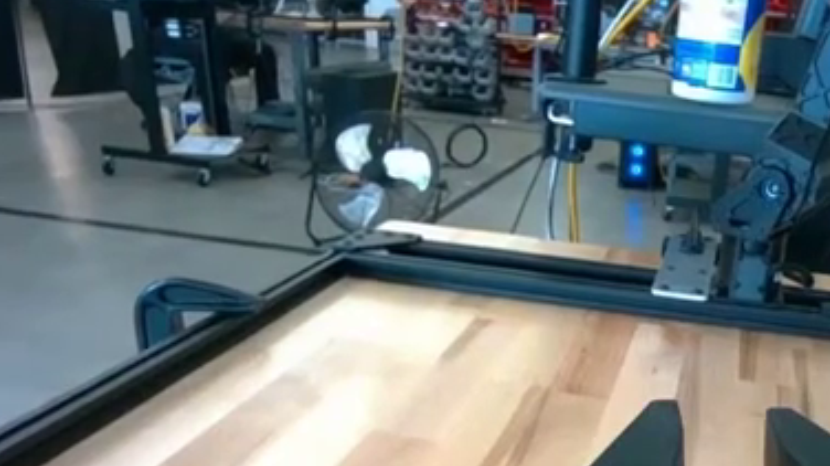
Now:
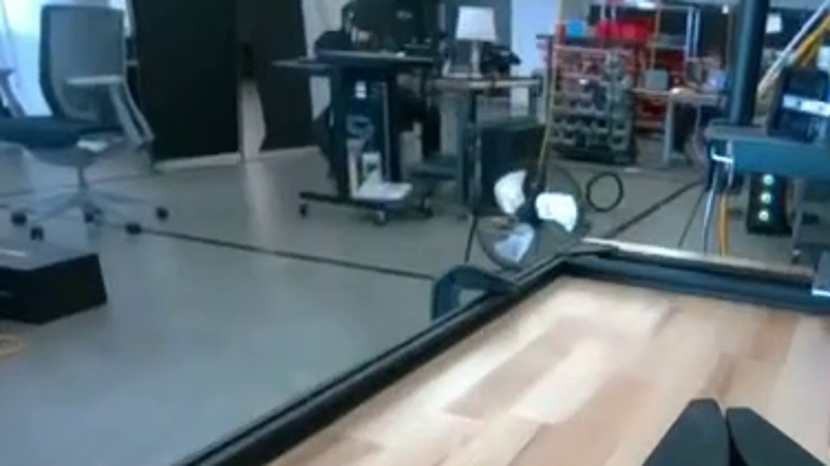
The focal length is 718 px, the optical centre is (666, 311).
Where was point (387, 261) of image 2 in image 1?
[212, 227]
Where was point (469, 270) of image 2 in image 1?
[188, 286]
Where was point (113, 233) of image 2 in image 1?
out of view
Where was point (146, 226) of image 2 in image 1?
out of view
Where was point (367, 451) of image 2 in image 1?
out of view
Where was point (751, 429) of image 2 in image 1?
on the gripper
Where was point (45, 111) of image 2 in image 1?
out of view
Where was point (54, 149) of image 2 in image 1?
out of view
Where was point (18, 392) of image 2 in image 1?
out of view
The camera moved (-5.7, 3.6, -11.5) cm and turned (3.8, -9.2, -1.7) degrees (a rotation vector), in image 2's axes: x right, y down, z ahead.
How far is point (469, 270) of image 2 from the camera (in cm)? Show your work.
Match in image 1: (188, 286)
Lens distortion: small
With the camera's turn undone = (188, 286) rotated by (-3.8, 9.2, 1.7) degrees = (340, 322)
Shift in x = 340 - 469 = -129 px
Pixels from centre = 340 - 666 = -326 px
Depth = (focal length × move right - pixels from centre × move ahead) / shift = (718 × (-5.7) - (-326) × (-11.5)) / (-129) = (-4092.6 - 3749) / (-129) = -7841.6 / (-129) = 60.8 cm
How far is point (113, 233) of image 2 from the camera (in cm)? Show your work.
Match in image 1: out of view, so can't triangulate
Depth by eye ≈ 289.5 cm
